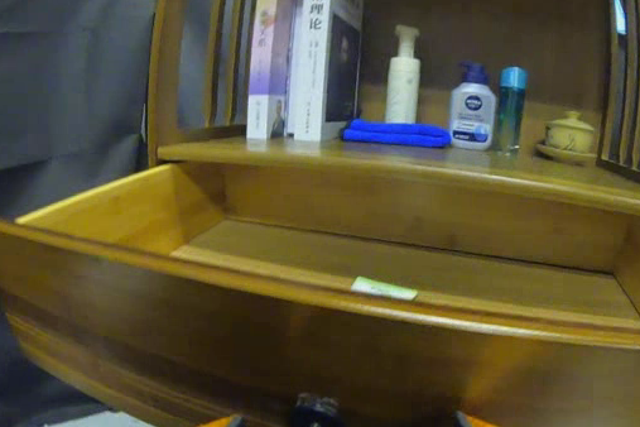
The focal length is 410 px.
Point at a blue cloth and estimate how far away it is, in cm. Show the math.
Position in the image: (386, 133)
Edges: (345, 128), (448, 137)
Apparent span = √((448 − 345)² + (137 − 128)²) = 103 px
Physical span ≈ 13.2 cm
Depth = focal length × physical span ÷ apparent span = 410 × 13.2 ÷ 103 = 52.5 cm
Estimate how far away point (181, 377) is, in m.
0.175
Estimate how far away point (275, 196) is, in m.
0.482
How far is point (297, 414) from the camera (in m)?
0.153
